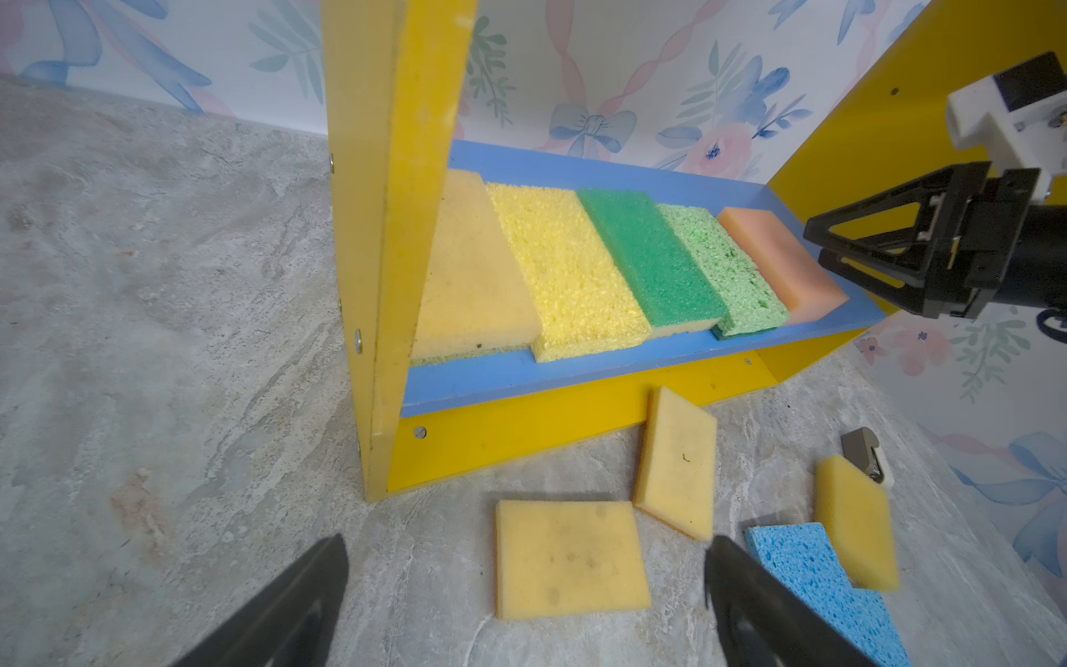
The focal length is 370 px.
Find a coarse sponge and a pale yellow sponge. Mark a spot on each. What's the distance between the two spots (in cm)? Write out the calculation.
Coarse sponge: pixel (679, 302), depth ≈ 23.7 cm
Pale yellow sponge: pixel (591, 313), depth ≈ 21.1 cm
Offset across the image ≈ 6.2 cm
Depth offset = 23.7 − 21.1 = 2.6 cm
Total distance = √(offset across the image² + depth offset²) = √(6.2² + 2.6²) = 6.7 cm
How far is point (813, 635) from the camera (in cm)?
6.3
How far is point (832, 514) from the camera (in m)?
0.38
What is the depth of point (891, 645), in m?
0.33
